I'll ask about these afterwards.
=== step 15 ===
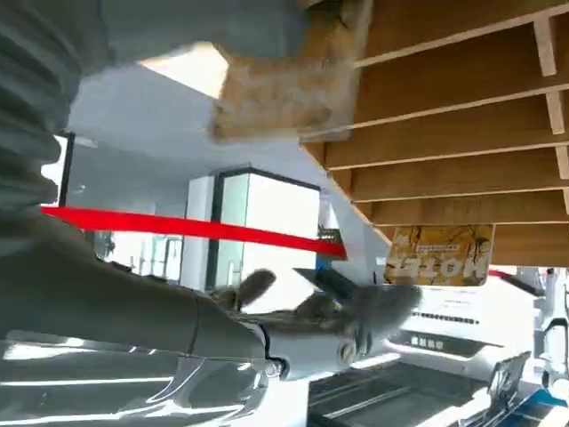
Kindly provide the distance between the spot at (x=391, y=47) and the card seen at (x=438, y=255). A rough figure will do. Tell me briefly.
Best guess: 11cm.
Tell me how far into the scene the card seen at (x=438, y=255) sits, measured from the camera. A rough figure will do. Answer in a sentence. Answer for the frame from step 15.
That's 19cm.
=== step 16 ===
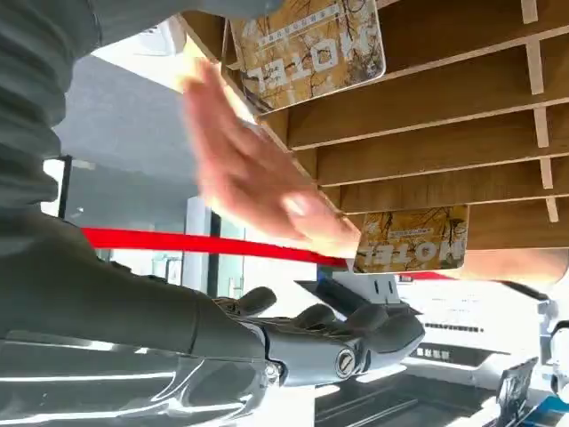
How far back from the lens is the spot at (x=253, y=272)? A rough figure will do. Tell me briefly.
Close to 342cm.
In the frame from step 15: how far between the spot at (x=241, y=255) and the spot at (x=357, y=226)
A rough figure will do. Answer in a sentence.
I'd say 211cm.
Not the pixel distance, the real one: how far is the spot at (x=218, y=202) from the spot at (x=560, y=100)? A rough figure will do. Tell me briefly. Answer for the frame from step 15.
~375cm
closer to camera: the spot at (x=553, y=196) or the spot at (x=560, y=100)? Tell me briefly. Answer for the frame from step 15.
the spot at (x=560, y=100)
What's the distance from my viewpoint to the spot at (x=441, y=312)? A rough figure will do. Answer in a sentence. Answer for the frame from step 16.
The camera is 723cm from the spot at (x=441, y=312).
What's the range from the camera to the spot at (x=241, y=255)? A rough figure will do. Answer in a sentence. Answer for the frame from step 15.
The spot at (x=241, y=255) sits about 339cm away.
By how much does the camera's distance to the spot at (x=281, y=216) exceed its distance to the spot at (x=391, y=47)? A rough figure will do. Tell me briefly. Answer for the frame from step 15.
Estimated 361cm.
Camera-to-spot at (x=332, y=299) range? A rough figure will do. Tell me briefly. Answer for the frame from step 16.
Looks like 131cm.
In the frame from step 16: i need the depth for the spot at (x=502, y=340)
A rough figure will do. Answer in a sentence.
I'd estimate 646cm.
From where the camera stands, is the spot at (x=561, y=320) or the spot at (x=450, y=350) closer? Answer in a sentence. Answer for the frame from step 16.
The nearer one is the spot at (x=561, y=320).
